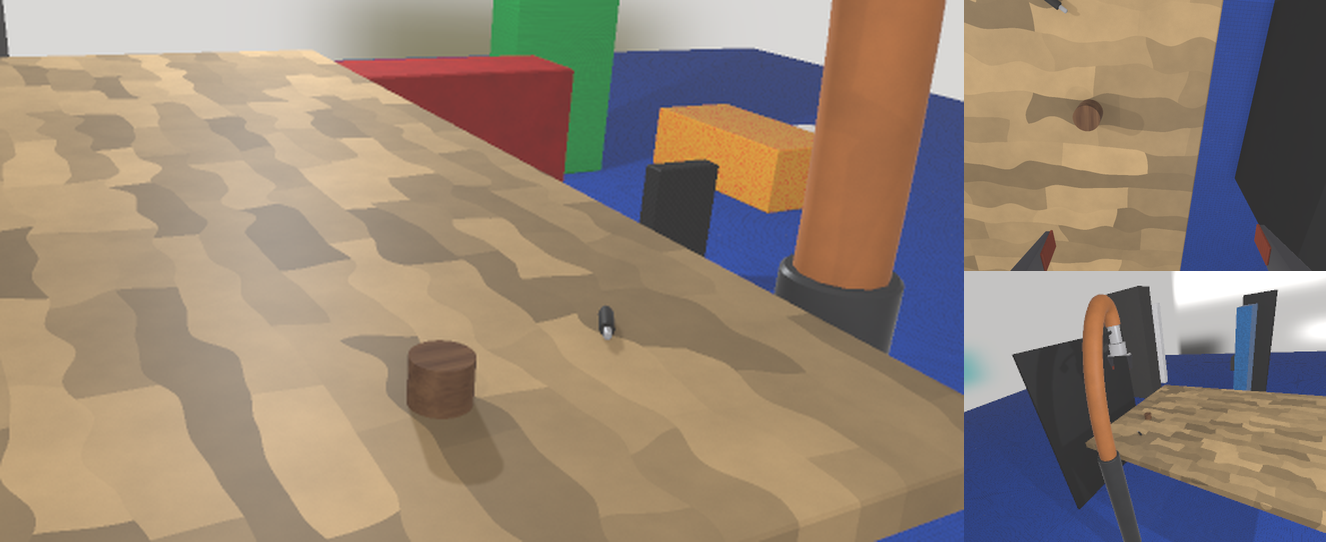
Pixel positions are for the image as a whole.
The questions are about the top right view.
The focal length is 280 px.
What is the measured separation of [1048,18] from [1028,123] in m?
0.155

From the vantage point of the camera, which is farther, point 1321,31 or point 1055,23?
point 1321,31

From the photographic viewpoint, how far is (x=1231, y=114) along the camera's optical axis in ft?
3.738

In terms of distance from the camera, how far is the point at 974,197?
1.592 feet

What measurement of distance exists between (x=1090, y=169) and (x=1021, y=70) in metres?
0.181

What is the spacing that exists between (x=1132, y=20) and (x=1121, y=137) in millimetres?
169

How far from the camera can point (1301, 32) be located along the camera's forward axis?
2.606 ft

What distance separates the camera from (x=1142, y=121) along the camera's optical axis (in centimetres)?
42.8

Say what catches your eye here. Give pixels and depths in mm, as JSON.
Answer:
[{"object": "plug", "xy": [1056, 5], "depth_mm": 354}, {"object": "cylinder", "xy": [1088, 115], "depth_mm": 393}]

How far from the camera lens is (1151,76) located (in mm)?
400

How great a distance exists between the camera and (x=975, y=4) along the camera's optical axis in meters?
0.364

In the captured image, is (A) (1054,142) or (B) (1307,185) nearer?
(A) (1054,142)

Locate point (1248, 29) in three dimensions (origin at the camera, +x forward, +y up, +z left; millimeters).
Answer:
(1010, 377, -369)

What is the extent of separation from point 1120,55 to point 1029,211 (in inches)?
12.35

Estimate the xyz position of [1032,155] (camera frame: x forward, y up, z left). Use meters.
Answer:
(0.452, -0.032, 0.179)

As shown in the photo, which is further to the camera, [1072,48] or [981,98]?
[981,98]

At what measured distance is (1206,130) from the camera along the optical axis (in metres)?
1.168

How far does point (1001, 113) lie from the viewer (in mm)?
423
